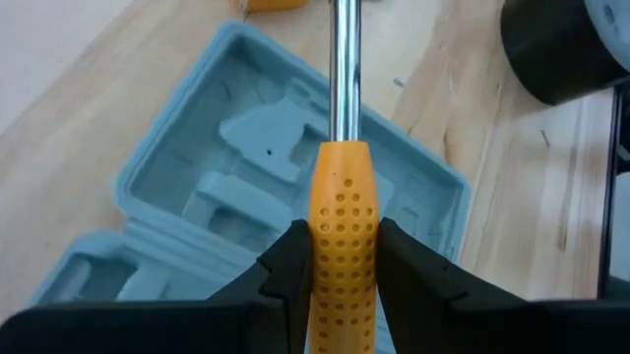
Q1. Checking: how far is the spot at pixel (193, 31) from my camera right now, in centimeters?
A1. 19.1 cm from the camera.

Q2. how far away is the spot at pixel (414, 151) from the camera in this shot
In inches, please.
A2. About 8.8 in.

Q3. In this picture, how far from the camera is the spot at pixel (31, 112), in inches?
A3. I'd estimate 5.9 in.

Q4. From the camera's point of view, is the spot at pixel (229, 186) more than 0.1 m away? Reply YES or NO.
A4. YES.

